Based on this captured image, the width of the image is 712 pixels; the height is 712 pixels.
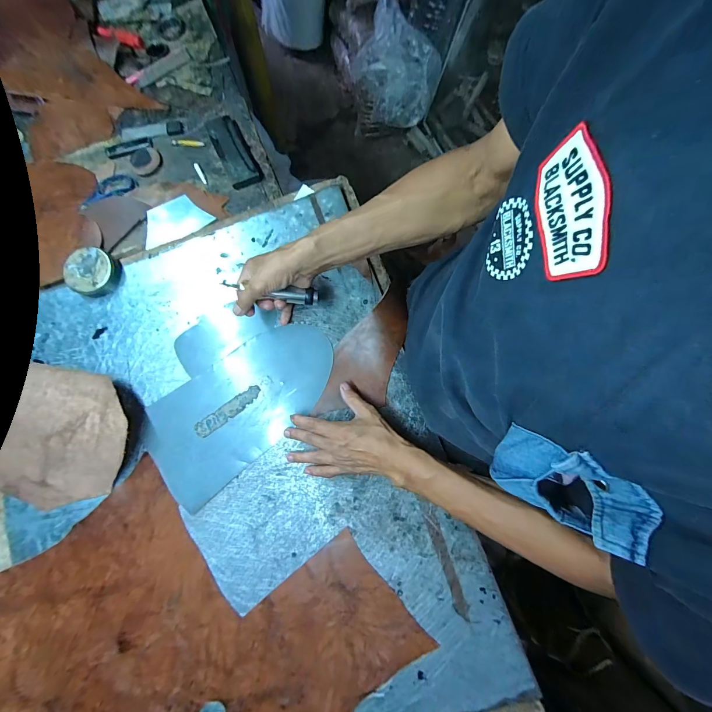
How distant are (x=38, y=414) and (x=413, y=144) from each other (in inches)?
67.78

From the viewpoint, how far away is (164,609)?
0.445m

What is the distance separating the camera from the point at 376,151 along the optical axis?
167.5 cm

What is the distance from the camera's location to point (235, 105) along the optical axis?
629 millimetres

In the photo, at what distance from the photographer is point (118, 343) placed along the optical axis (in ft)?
1.695

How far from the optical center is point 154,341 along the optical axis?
51.4 cm

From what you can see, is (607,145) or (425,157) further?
(425,157)

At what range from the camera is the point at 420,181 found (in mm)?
362

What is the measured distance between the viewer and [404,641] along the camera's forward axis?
1.396ft

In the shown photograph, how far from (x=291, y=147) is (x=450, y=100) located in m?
0.770

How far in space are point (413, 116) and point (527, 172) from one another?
1521 mm

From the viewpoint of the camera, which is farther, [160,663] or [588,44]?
[160,663]

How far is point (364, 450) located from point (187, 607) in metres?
0.332

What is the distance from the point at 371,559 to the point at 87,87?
38.28 inches

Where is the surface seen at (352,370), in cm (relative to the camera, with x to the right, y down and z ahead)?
(-0.5, 2.3, 49.4)

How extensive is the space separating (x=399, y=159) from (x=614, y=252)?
1801 millimetres

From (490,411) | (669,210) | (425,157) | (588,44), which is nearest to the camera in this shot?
(669,210)

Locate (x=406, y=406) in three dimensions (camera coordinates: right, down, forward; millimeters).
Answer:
(75, 76, 484)

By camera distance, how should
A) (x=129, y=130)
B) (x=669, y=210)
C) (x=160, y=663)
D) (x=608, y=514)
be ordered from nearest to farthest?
(x=669, y=210) < (x=608, y=514) < (x=160, y=663) < (x=129, y=130)

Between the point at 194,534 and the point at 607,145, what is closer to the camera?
the point at 607,145

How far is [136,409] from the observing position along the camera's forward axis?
19.44 inches

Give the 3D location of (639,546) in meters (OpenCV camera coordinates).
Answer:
(0.166, 0.111, 0.190)

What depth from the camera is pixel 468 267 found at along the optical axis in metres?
0.303
